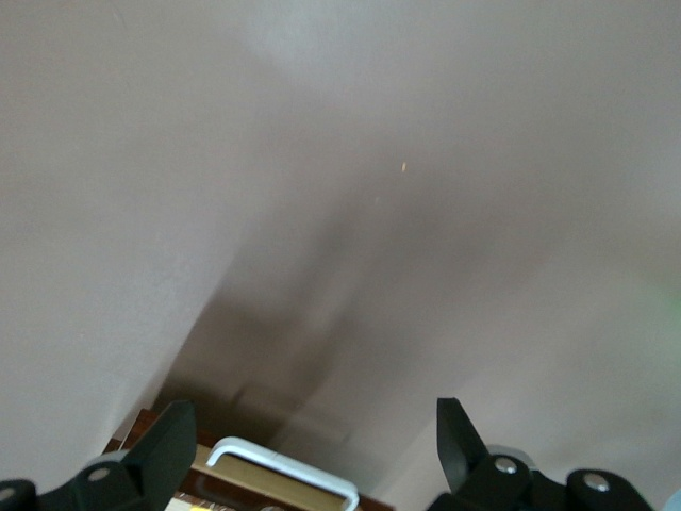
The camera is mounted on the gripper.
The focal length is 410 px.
Query: Tell me how far into the scene the handle @ (282, 468) sits, measured from the camera. A rough figure will do.
Result: 41 cm
Query: Checking: how far is the surface at (356, 134) from my camera right now? A rough figure will do.
Result: 42 cm
Query: Distance of the surface at (4, 284) from the lens? A rough figure will do.
Result: 46 cm
Query: Give me the range from the camera to the surface at (152, 194). A rough figure will do.
Result: 43 cm
Query: how far away is the handle @ (282, 468) from the surface at (4, 284)
A rough figure will do.
Result: 37 cm
Query: How far into the scene is the surface at (524, 207), counting from the camera? A rough figure will do.
Result: 46 cm
Query: Give the depth of the surface at (447, 161) relative to the camera. A rough figure will do.
Result: 43 cm
Query: What's the camera depth reading for the surface at (336, 223)? A rough figure will do.
Result: 45 cm
